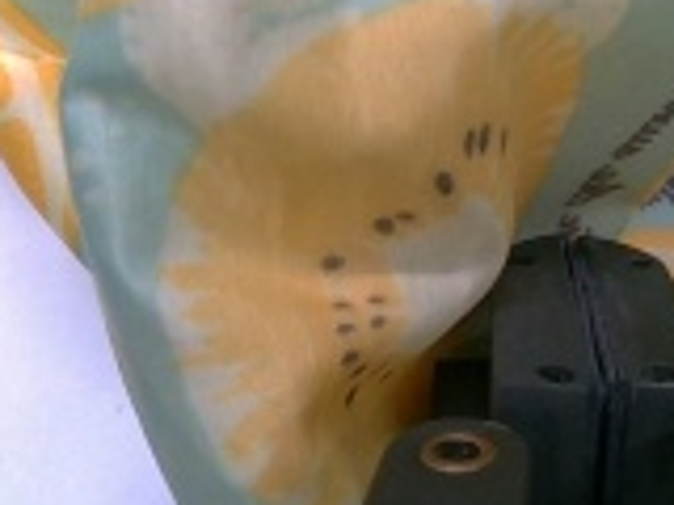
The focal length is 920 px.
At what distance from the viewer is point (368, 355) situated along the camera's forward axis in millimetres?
88

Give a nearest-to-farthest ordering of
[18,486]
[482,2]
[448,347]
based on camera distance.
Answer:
[482,2] → [448,347] → [18,486]

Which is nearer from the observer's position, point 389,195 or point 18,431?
point 389,195

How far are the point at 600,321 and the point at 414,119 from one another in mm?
29

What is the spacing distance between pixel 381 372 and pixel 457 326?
1.1 centimetres

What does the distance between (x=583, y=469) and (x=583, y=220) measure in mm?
36

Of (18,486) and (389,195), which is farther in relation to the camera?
(18,486)

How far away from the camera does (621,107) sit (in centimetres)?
8.8

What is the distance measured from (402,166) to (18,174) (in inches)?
3.11

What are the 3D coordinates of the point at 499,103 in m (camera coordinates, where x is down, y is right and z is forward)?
(-0.014, 0.015, 0.086)

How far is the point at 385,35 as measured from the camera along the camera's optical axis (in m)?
0.076

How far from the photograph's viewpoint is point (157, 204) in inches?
3.27

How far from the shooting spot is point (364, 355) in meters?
0.088

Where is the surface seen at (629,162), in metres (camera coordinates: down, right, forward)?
(-0.010, 0.032, 0.097)

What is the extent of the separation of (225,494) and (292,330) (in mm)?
18

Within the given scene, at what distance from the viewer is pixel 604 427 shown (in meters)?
0.080

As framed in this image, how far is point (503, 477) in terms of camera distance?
0.070 metres

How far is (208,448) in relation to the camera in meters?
0.088

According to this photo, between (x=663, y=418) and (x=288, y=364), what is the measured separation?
1.36 inches

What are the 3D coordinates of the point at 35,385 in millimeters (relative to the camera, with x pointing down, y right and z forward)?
(19, -41, 138)

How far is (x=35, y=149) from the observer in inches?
5.42

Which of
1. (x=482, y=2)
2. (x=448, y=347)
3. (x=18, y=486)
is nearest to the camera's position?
(x=482, y=2)

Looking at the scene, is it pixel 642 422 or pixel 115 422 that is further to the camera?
pixel 115 422
